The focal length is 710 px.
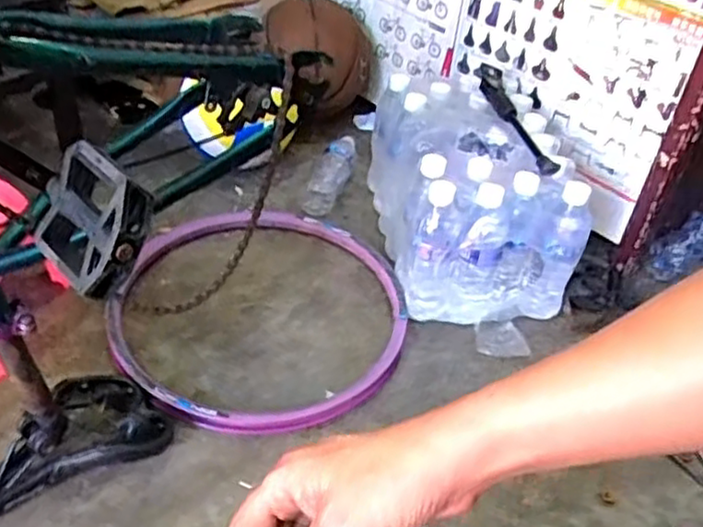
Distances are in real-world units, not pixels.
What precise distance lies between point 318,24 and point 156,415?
0.782 m

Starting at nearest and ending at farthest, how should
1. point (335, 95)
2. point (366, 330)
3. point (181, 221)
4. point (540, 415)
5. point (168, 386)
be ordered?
point (540, 415) → point (168, 386) → point (366, 330) → point (181, 221) → point (335, 95)

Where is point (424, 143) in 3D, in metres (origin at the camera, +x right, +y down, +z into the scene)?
(0.102, -0.170, 1.005)

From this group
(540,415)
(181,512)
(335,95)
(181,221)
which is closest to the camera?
(540,415)

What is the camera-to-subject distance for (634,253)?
3.575 feet

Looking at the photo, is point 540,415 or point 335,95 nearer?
point 540,415

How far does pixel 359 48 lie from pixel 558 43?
1.376 ft

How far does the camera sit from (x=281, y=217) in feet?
3.766

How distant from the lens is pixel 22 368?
26.72 inches

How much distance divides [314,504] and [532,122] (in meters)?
0.836

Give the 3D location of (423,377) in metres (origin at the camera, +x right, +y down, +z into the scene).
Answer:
(0.097, 0.154, 0.959)

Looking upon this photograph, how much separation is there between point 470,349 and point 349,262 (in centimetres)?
23.5

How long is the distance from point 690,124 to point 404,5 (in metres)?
0.593

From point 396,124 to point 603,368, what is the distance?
0.844 metres

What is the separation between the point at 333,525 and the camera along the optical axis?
0.343 m

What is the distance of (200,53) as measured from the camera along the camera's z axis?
1.952 feet

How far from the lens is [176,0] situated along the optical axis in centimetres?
131.5

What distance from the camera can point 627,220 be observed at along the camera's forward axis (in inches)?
44.94

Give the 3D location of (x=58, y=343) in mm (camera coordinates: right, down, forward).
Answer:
(-396, 108, 939)

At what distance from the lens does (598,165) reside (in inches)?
44.68

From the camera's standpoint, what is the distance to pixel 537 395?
34.2 cm

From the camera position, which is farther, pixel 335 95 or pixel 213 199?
pixel 335 95
